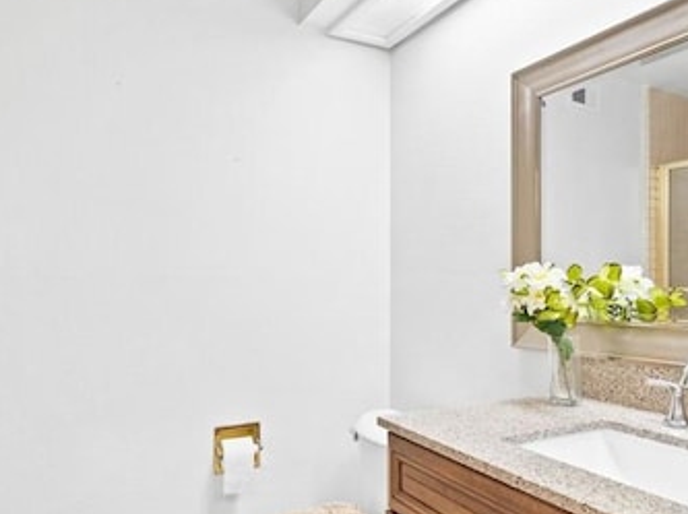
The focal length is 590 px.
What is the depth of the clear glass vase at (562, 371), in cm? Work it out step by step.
Edge pixels: (559, 338), (565, 406)
Real span ≈ 17.3 cm
Span in pixels = √((565 - 559)² + (406 - 338)²) = 68 px
Depth = focal length × real span / span in pixels = 590 × 17.3 / 68 = 150.1 cm
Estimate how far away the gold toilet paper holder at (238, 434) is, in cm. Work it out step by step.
Edge pixels: (221, 425), (220, 474)
Real span ≈ 16.9 cm
Span in pixels = √((221 - 220)² + (474 - 425)²) = 49 px
Depth = focal length × real span / span in pixels = 590 × 16.9 / 49 = 203.5 cm
